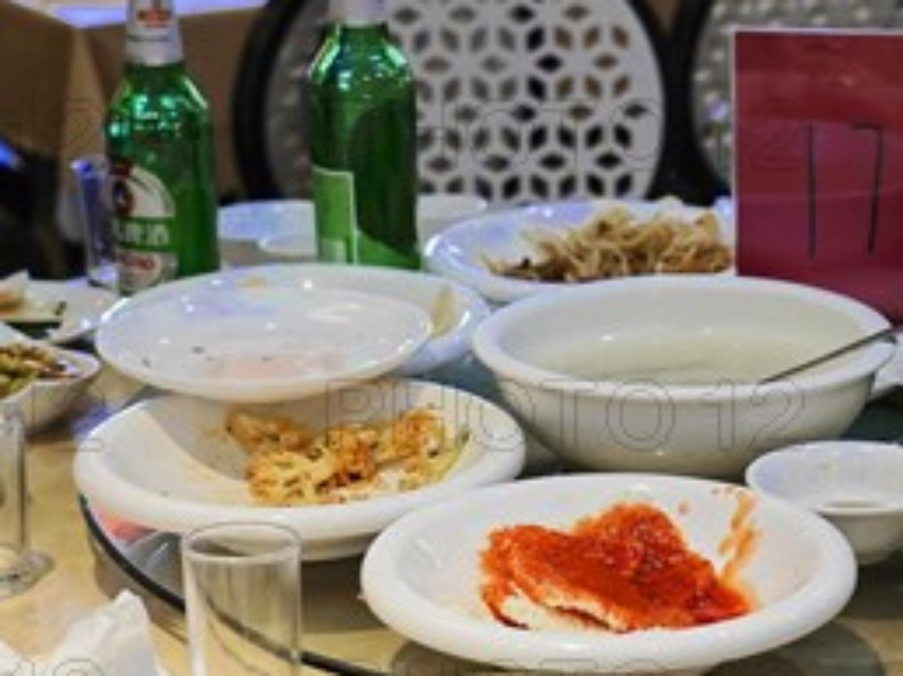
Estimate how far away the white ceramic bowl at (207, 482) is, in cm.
205.7
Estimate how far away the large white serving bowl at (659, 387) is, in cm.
218.4
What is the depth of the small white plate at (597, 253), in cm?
259.6
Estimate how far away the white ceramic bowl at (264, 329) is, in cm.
219.7
